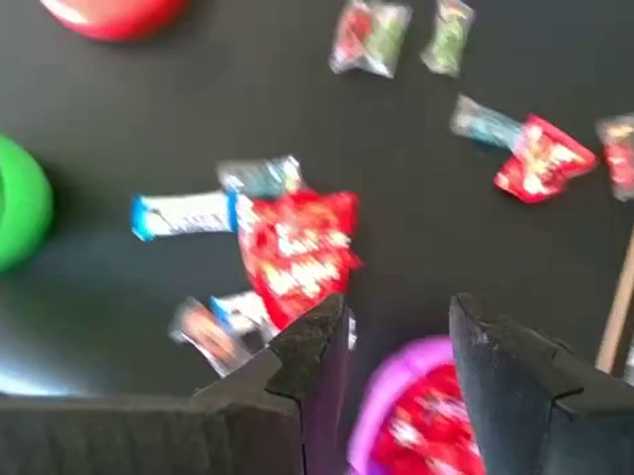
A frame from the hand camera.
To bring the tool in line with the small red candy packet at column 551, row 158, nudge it right.
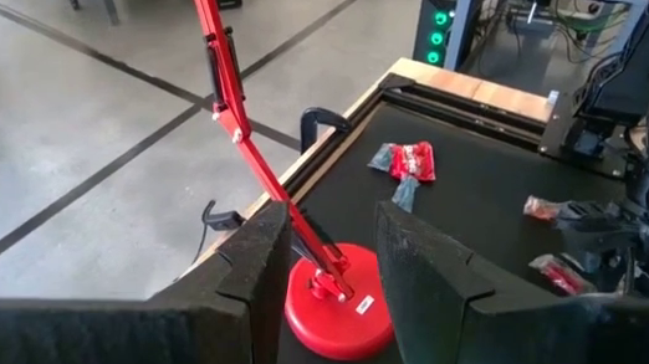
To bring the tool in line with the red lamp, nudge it right.
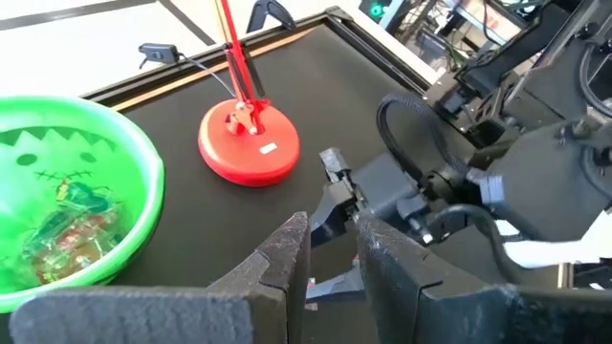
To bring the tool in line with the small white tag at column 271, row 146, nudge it left.
